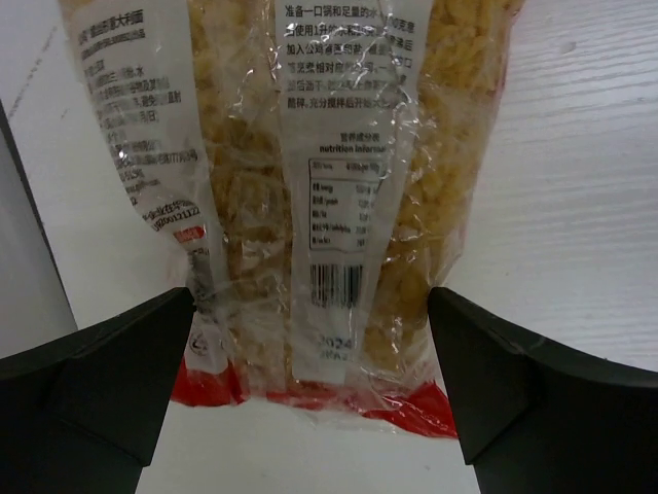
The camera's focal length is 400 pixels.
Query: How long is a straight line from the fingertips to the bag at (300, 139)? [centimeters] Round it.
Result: 6 centimeters from the fingertips.
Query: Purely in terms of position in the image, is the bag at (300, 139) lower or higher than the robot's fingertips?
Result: In the image, the bag at (300, 139) appears higher than the robot's fingertips.
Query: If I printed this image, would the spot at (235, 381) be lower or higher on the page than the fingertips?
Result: The spot at (235, 381) is lower in the image.
